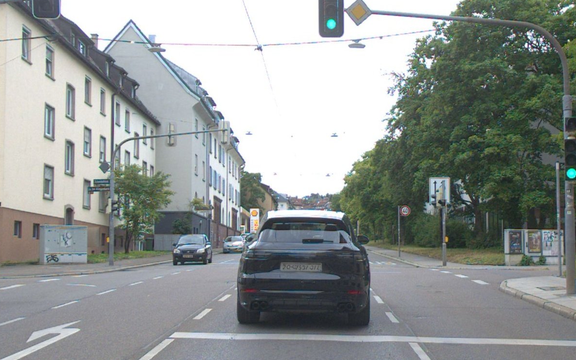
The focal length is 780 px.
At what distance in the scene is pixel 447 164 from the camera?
3881cm

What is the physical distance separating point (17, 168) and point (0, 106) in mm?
2755

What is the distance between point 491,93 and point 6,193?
77.7 feet

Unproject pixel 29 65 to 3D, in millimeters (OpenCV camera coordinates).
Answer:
(-11978, -5071, 37410)

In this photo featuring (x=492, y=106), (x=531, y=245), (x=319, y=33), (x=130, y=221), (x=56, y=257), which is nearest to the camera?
(x=319, y=33)

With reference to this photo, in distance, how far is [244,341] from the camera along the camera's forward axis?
32.3 feet

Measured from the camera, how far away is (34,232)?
37879 mm

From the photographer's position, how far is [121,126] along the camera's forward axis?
5460 centimetres

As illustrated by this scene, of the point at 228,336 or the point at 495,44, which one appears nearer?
the point at 228,336

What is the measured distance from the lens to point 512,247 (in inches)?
1280

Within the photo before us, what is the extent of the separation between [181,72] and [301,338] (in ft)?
195

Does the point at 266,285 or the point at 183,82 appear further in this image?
the point at 183,82

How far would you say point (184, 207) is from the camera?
214 ft

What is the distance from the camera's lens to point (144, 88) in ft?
218

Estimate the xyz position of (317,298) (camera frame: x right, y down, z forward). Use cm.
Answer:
(39, 149, 1023)

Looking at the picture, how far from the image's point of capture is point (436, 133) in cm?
3990

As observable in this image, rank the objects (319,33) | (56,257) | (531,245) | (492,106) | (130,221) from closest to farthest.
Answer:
1. (319,33)
2. (531,245)
3. (56,257)
4. (492,106)
5. (130,221)

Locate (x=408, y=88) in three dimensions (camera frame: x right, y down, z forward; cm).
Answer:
(778, -562, 5029)

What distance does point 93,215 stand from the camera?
155ft

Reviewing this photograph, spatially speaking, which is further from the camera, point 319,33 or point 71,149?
point 71,149

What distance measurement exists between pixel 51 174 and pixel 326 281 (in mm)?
32215

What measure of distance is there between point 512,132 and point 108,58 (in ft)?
129

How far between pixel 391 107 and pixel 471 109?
1853 centimetres
